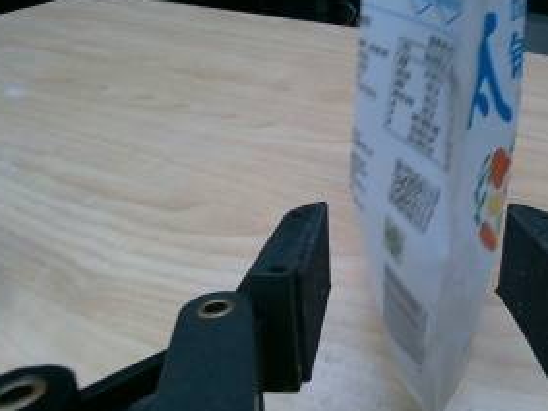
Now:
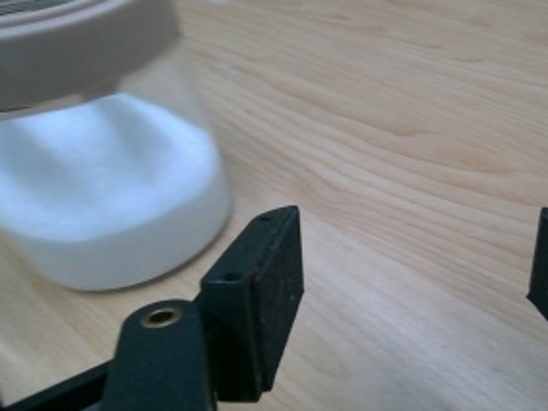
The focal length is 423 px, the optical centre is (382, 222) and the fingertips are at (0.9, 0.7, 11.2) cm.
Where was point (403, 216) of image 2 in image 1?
[156, 292]
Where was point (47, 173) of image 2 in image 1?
out of view
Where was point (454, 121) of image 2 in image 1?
[229, 188]
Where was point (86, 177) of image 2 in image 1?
out of view
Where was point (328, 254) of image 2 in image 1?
[69, 345]
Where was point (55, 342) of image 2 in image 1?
out of view
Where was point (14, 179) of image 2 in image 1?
out of view
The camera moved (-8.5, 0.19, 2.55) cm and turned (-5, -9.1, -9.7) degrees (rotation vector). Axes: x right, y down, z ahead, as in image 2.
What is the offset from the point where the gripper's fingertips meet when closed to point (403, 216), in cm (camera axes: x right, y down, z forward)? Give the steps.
Match in image 1: (156, 292)
Lens distortion: small
Without the rotation = (156, 292) rotated by (5, 9.1, 9.7) degrees = (232, 221)
Parallax in x = 232 − 403 = -171 px
Pixels from centre = 232 − 382 = -150 px
Depth = (focal length × move right − pixels from centre × move ahead) ÷ parallax = (423 × (-8.5) − (-150) × 2.55) ÷ (-171) = (-3595.5 − (-382.5)) ÷ (-171) = -3213 ÷ (-171) = 18.8 cm
Right of the camera = (x − centre x) × depth ÷ focal length = (403 − 382) × 18.8 ÷ 423 = 0.9 cm
Down from the camera = (y − centre y) × depth ÷ focal length = (216 − 222) × 18.8 ÷ 423 = -0.3 cm
From the fingertips = (right, down, depth) − fingertips = (0.9, -0.3, 18.8) − (0.9, 0.7, 11.2) = (0.0, -1.0, 7.6) cm
Would closing now pinch that exact spot? no
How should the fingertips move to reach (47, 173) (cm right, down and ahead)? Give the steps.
Match in image 1: out of view, so can't triangulate
Depth ≈ 12.1 cm
Right of the camera = (x − centre x) × depth ÷ focal length = (47 − 382) × 12.1 ÷ 423 = -9.6 cm
Down from the camera = (y − centre y) × depth ÷ focal length = (173 − 222) × 12.1 ÷ 423 = -1.4 cm
From the fingertips = (right, down, depth) − fingertips = (-9.6, -1.4, 12.1) − (0.9, 0.7, 11.2) = (-10.5, -2.1, 0.9) cm
Would closing now pinch that exact spot? no
